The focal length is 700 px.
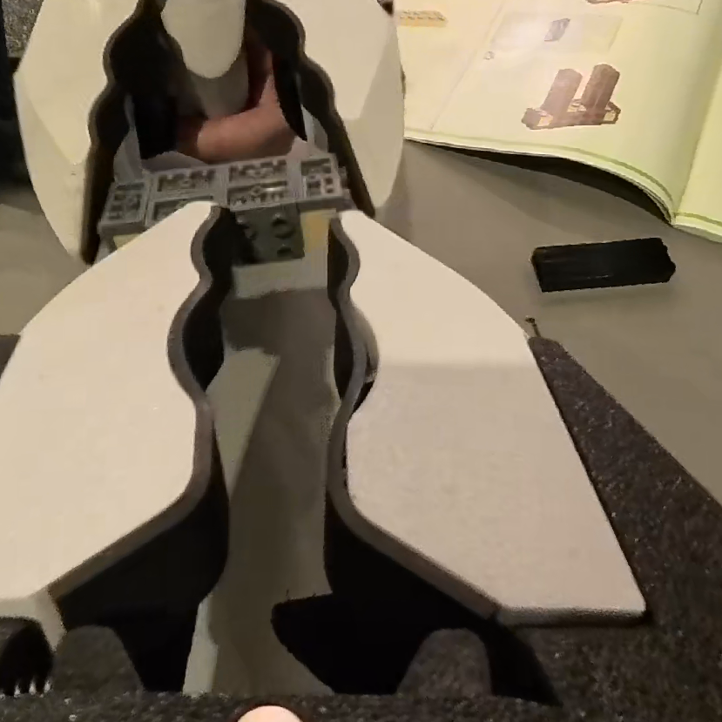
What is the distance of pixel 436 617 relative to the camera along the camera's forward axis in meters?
0.072

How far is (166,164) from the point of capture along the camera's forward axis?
298mm

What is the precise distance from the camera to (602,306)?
0.275 m

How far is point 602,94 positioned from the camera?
1.000ft

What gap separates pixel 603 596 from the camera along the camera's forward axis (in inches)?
2.78

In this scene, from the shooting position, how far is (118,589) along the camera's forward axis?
67mm
